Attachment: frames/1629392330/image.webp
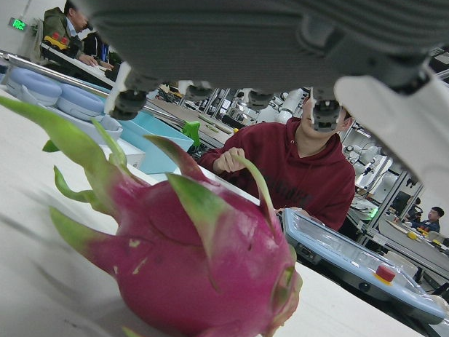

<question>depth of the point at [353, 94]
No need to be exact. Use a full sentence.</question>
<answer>The point at [353, 94] has a depth from the camera of 86 mm.</answer>
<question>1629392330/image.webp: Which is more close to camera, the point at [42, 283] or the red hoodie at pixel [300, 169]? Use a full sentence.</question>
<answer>Out of the point at [42, 283] and the red hoodie at pixel [300, 169], closest to the camera is the point at [42, 283].</answer>
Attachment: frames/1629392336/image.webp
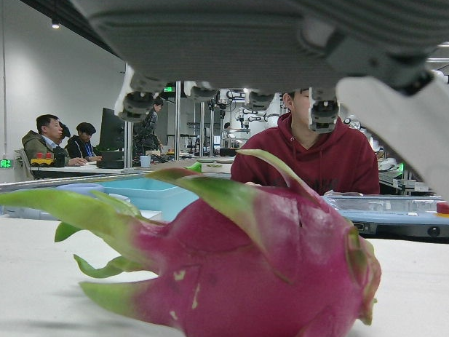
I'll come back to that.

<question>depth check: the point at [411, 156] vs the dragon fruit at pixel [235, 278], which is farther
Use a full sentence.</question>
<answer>Between the point at [411, 156] and the dragon fruit at pixel [235, 278], the object deeper in the scene is the dragon fruit at pixel [235, 278].</answer>
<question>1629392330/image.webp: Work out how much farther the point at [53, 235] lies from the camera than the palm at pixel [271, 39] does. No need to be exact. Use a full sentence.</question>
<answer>The additional distance from the camera to the point at [53, 235], beyond the palm at pixel [271, 39], is 175 mm.</answer>
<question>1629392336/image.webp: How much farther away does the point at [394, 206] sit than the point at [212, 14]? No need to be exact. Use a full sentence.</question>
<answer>Taking the point at [212, 14] as the reference, the point at [394, 206] is farther away by 555 mm.</answer>
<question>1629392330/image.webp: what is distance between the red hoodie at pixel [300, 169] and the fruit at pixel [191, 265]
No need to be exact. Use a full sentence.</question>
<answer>The red hoodie at pixel [300, 169] and the fruit at pixel [191, 265] sit about 1087 mm from each other.</answer>
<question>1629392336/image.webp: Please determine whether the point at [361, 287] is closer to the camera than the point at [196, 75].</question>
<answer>No</answer>
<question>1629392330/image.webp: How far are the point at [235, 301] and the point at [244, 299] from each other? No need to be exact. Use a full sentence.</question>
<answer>The point at [235, 301] and the point at [244, 299] are 6 mm apart.</answer>
